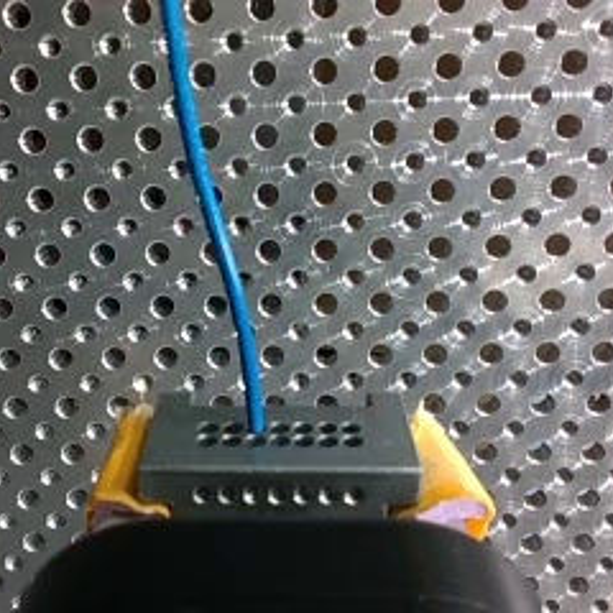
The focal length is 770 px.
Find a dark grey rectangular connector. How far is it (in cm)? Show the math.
Position in the image: (330, 463)
Endpoints: (144, 455), (417, 455)
Apparent size = 417 - 144 = 273 px
Actual size ≈ 4.0 cm
Depth = focal length * actual size / apparent size = 770 * 4.0 / 273 = 11.3 cm
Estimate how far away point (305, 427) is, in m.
0.119
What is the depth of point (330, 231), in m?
0.271
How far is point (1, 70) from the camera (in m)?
0.258
